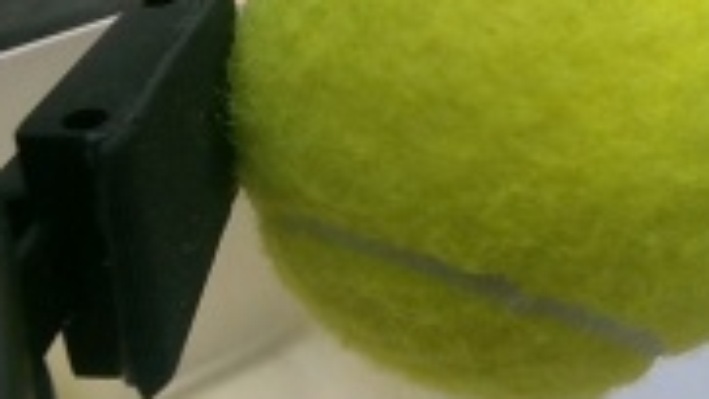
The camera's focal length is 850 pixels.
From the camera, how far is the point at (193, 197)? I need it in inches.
3.8
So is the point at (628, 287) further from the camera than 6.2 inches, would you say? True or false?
false
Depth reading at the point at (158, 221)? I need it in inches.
3.4
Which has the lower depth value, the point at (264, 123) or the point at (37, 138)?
point at (37, 138)
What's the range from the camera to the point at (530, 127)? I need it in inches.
3.3
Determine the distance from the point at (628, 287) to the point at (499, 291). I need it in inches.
0.5
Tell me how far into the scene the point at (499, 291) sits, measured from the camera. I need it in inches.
3.6
